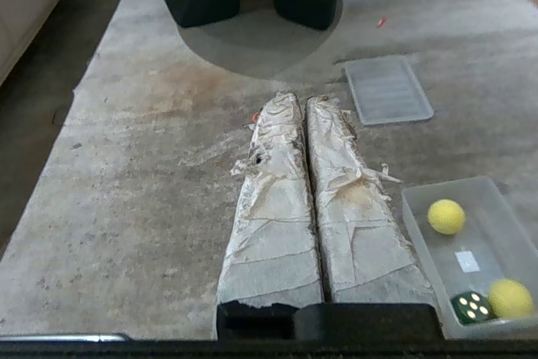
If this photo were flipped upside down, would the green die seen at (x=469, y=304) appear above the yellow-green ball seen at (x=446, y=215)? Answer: yes
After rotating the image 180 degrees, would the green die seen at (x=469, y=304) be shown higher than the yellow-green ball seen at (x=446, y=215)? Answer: yes
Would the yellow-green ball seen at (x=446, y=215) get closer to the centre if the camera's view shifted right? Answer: yes
